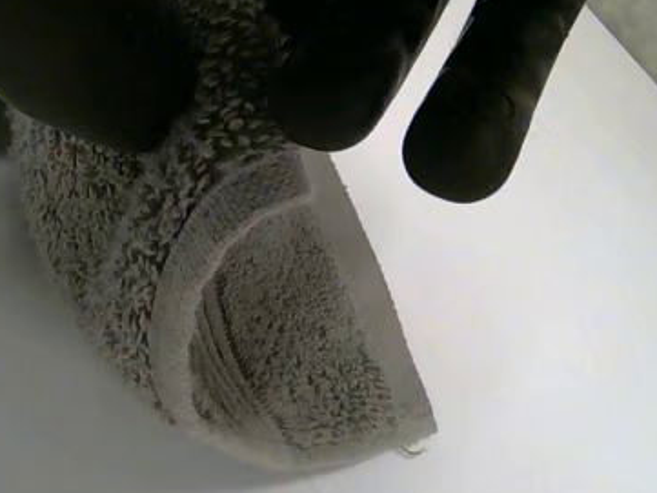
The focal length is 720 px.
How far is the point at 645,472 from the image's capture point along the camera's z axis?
0.29m

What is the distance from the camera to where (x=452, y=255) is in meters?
0.28

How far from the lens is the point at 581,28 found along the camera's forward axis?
57.4 centimetres

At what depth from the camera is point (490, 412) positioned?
24.8cm

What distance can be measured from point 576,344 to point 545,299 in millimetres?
21

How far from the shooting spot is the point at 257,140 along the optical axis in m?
0.11

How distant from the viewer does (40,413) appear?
149 mm

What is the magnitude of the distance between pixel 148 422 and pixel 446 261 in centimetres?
14.9

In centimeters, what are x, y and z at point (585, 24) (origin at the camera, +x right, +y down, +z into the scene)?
(20.1, -17.7, 58.8)

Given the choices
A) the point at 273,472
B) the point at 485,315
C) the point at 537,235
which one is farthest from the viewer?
the point at 537,235

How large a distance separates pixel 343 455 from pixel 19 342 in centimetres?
8.5

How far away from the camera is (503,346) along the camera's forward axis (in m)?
0.27

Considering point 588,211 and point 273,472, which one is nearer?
point 273,472

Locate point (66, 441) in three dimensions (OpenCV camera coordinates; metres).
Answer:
(-0.056, 0.042, 0.149)

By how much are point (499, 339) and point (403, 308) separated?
0.05m

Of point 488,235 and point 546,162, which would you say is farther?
point 546,162

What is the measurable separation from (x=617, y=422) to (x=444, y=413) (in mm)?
99

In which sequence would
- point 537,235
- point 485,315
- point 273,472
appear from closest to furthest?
point 273,472
point 485,315
point 537,235

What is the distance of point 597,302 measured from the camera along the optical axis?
0.34 meters

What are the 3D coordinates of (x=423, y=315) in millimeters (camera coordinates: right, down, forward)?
(32, 23, 254)

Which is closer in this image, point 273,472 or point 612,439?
point 273,472

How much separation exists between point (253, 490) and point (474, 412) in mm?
94

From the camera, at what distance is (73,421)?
0.500ft
